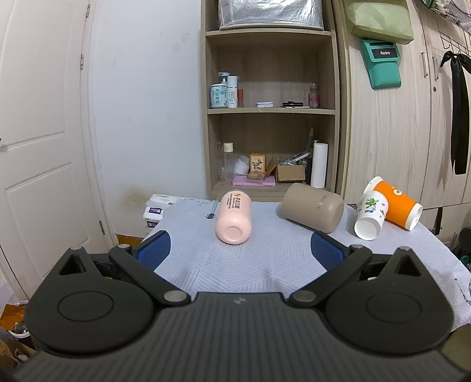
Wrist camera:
**Turn this picture upside down. Is the orange paper cup at (404, 212) then on the right or left of the pink rounded bottle at (234, 215)?**
Left.

**With the camera looking straight north, which compass direction, west or east, leads from the pink rounded bottle at (234, 215) toward the taupe metal cup at (318, 208)?**
East.

**If the orange paper cup at (404, 212) were pushed directly away from the centre of the photo, which way would it move in the image, right or left?**
Right.

**Which image direction, left or right, takes a centred tool away from the taupe metal cup at (318, 208)?**
Left.

